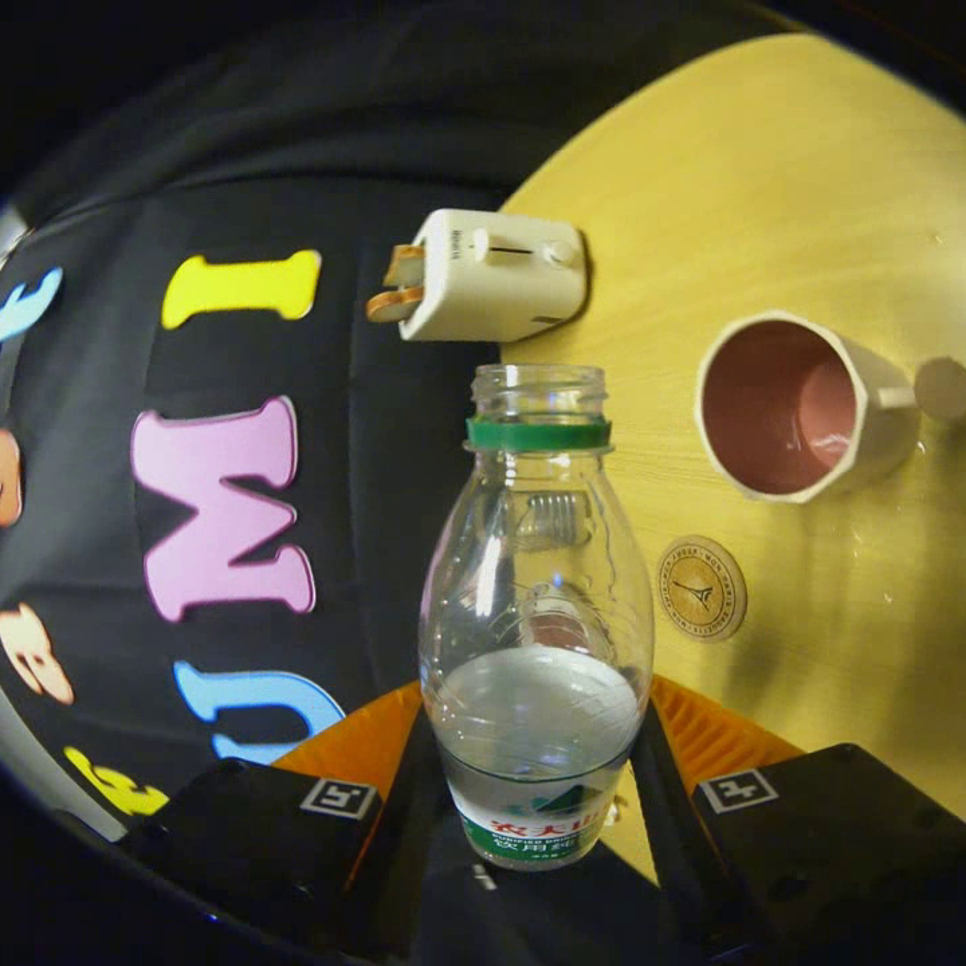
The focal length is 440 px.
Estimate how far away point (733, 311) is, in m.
0.263
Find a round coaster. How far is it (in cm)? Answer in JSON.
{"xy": [705, 599], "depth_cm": 32.5}
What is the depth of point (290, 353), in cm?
58.5
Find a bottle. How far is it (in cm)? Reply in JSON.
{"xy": [537, 619], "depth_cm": 8.8}
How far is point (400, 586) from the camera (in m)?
0.648
